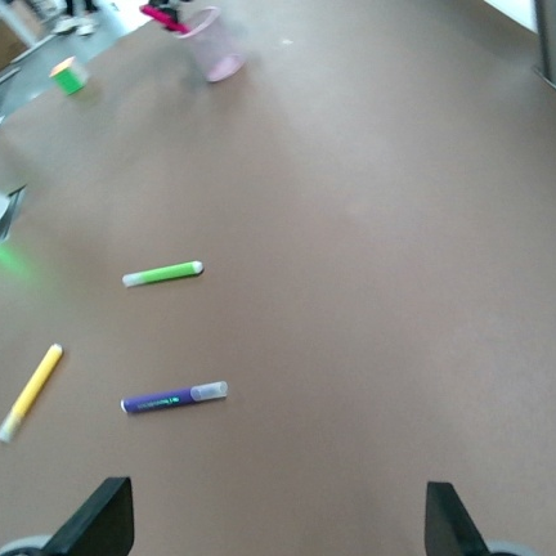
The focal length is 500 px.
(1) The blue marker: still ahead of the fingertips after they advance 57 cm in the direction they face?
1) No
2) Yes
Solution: 1
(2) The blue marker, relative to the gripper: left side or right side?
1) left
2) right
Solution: 1
